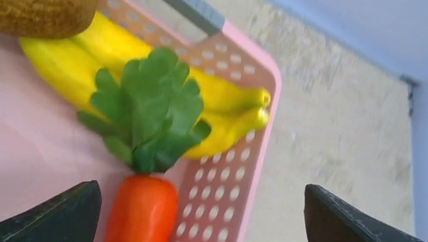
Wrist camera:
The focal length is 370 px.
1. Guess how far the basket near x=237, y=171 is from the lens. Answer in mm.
263 mm
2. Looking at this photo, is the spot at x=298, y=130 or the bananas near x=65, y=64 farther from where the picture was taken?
the spot at x=298, y=130
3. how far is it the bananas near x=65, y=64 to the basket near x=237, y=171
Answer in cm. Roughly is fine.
13 cm
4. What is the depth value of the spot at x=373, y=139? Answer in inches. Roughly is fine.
20 in
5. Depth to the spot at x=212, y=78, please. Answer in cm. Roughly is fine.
28 cm
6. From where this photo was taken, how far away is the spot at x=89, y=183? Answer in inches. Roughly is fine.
6 in
